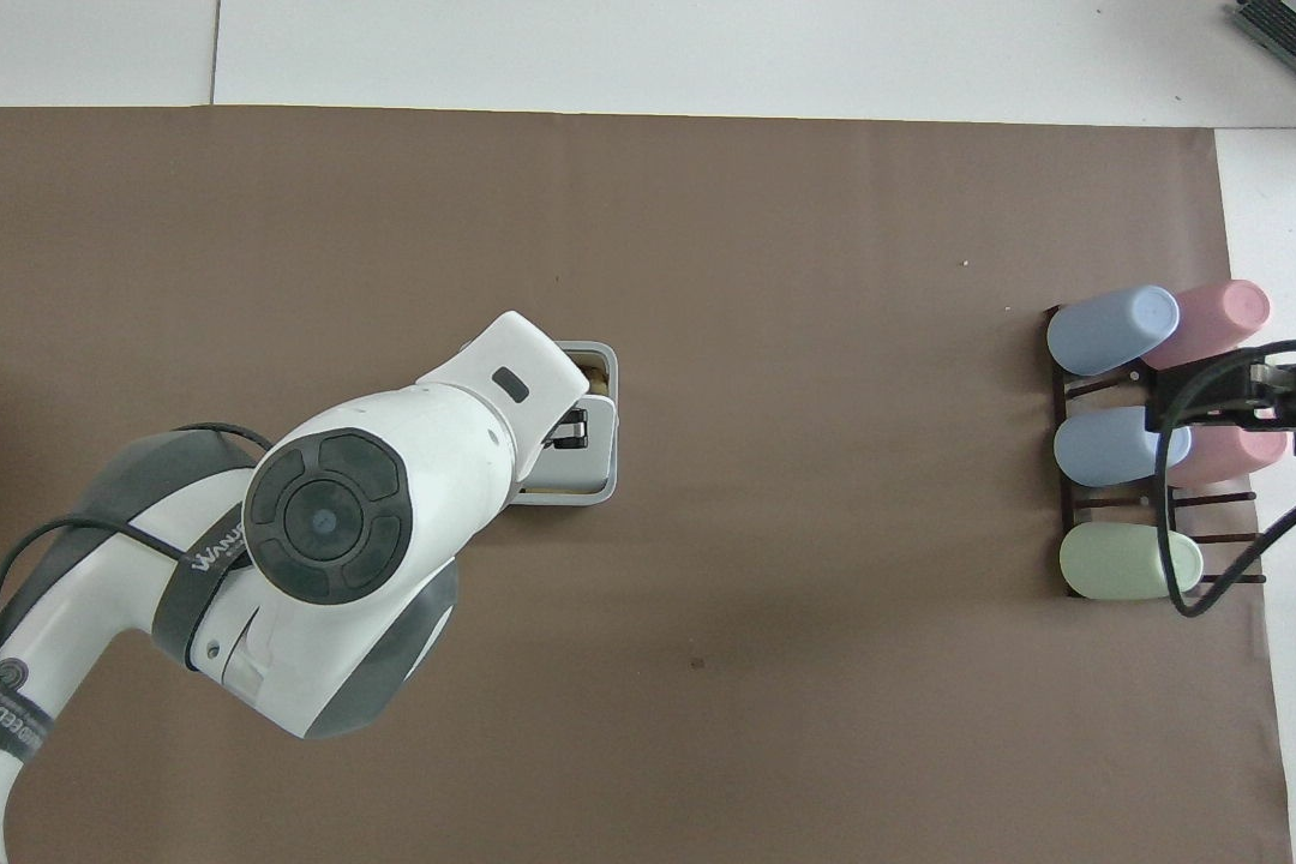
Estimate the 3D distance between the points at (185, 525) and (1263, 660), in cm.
104.0
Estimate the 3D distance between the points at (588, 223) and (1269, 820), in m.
0.93
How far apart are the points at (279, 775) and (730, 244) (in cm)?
73.4
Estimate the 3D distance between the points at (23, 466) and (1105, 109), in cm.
125.2
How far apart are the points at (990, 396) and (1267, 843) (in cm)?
51.5
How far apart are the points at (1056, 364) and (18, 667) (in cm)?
93.9
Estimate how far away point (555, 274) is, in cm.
90.3
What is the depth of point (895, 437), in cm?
88.4
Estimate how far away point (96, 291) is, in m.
0.89
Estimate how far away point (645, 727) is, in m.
0.84
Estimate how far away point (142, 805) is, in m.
0.81
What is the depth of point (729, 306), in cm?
89.9
